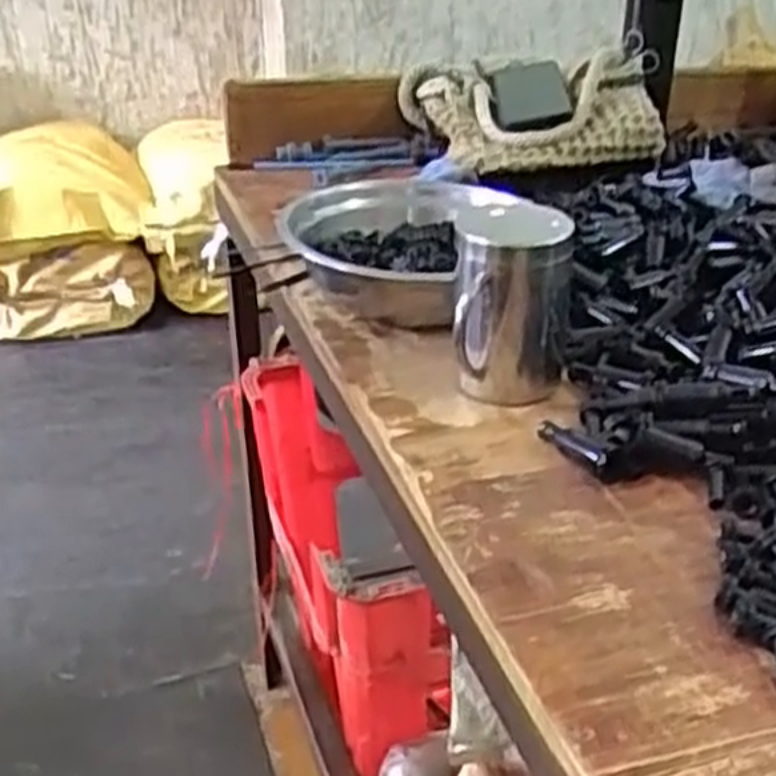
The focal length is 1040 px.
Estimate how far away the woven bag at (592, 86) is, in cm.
111.8
